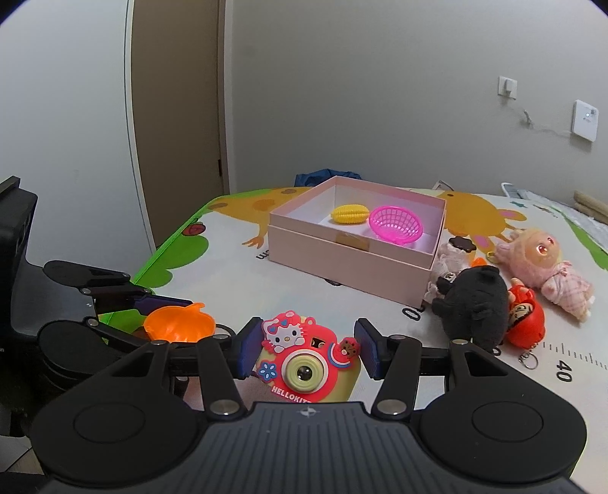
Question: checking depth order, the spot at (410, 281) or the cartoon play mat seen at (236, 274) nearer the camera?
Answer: spot at (410, 281)

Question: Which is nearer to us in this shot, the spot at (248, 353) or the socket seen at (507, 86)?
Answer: spot at (248, 353)

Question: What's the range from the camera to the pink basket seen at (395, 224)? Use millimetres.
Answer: 423

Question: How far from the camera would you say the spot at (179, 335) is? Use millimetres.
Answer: 192

